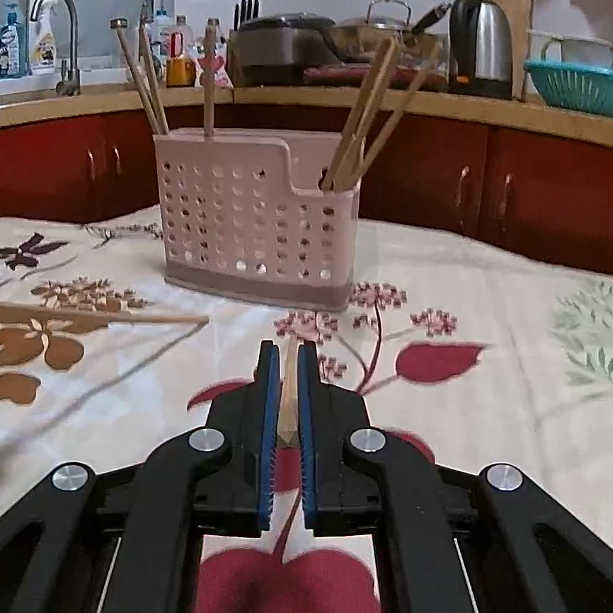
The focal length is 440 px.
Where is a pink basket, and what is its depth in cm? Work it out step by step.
Position in the image: (250, 226)
Edge pixels: (250, 300), (258, 130)
Apparent size = sqrt((258 - 250)**2 + (300 - 130)**2) = 170 px
Real size ~ 15.2 cm
Depth = focal length * real size / apparent size = 440 * 15.2 / 170 = 39.3 cm
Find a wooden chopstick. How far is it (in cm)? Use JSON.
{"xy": [345, 175], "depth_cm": 33.3}
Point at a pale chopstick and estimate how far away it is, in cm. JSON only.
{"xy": [396, 115], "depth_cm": 32.0}
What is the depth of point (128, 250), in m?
0.51
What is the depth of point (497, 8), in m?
0.76
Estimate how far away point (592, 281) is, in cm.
43.2
